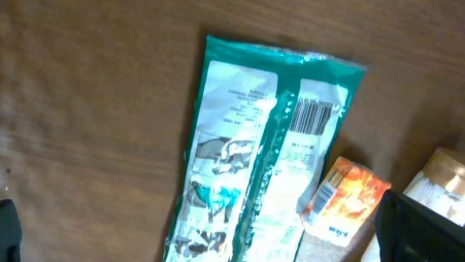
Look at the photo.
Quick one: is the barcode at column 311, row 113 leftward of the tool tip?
no

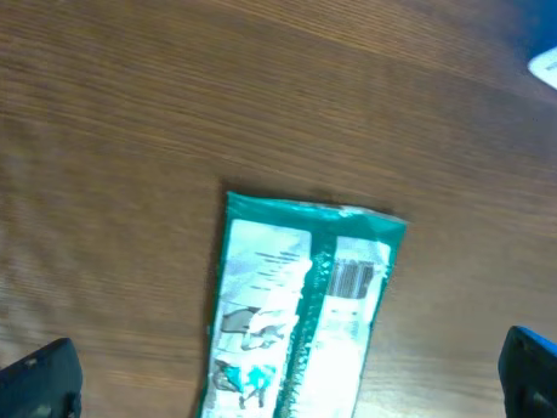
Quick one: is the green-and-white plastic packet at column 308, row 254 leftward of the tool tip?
no

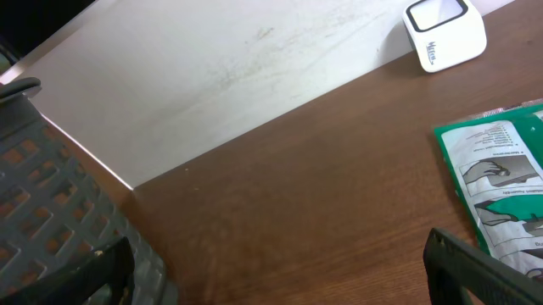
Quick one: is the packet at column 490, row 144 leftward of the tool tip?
no

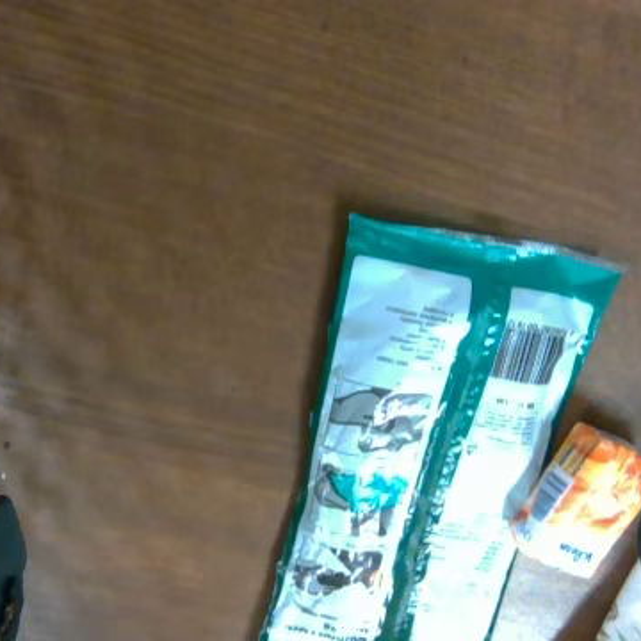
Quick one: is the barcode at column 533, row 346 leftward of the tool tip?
no

